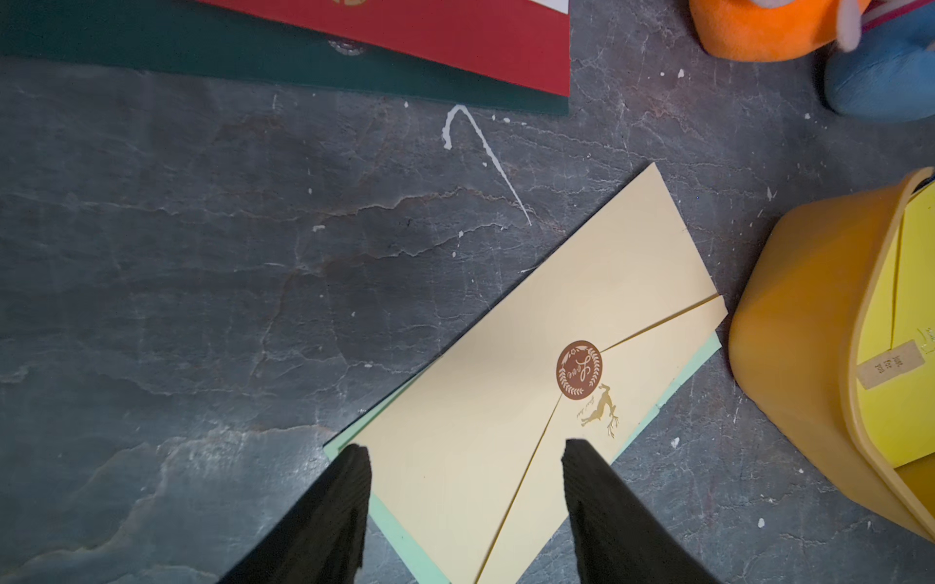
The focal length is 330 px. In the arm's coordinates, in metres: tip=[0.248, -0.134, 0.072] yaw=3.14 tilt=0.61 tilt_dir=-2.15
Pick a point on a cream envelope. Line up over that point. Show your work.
Cream envelope: pixel (531, 365)
Where the gripper would land: (420, 400)
Error right in the image ≈ 0.058 m
Error up in the image ≈ 0.011 m
Image right, in the arm's axes = (cos(yaw), sin(yaw)) = (cos(3.14), sin(3.14)) = (-1.000, 0.002)
Image up, in the arm's axes = (-sin(yaw), cos(yaw)) = (-0.002, -1.000)
Move = error right × image right + error up × image up = 0.058 × (-1.000, 0.002) + 0.011 × (-0.002, -1.000) = (-0.058, -0.011) m
Target = tip + move = (0.248, -0.134) + (-0.058, -0.011) = (0.190, -0.145) m
Distance to move = √((-0.058)² + (-0.011)²) = 0.059 m
Lined up before moving (within 0.02 m)? 0.059 ≥ 0.02, so no
